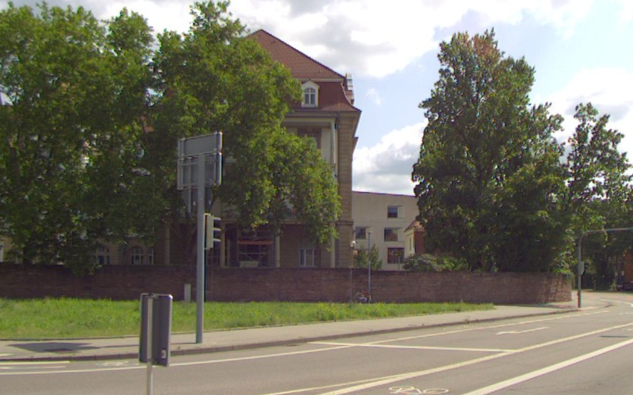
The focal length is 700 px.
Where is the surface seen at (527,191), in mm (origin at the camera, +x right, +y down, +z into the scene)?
(16312, -467, 54147)

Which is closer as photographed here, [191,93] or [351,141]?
[191,93]

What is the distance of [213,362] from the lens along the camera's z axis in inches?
488

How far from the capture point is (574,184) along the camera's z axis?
2233 inches

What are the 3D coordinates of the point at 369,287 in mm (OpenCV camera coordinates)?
(3557, 5889, 47002)

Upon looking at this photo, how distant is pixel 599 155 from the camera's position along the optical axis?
56307mm

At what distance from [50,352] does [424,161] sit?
6566cm

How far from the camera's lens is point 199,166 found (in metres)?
18.0

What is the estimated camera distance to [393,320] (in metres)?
24.2

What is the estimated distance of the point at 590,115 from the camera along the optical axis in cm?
5648

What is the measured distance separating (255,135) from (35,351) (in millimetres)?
29911

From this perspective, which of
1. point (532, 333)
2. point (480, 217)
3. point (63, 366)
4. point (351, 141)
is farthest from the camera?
point (351, 141)

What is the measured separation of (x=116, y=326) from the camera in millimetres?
18428

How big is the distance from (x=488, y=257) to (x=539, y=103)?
1310 centimetres

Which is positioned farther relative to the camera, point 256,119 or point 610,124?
point 610,124

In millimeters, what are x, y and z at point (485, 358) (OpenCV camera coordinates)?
(3228, 2950, 13183)

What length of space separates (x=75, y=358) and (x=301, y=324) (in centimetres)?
895

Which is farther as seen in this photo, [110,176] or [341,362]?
[110,176]

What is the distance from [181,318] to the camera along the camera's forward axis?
21461mm

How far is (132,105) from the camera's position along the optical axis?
43.3 metres

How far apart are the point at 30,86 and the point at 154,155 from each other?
8206mm

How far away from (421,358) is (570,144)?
4851 cm

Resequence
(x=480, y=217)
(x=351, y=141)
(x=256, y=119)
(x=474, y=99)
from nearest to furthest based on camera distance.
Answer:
(x=256, y=119)
(x=480, y=217)
(x=474, y=99)
(x=351, y=141)
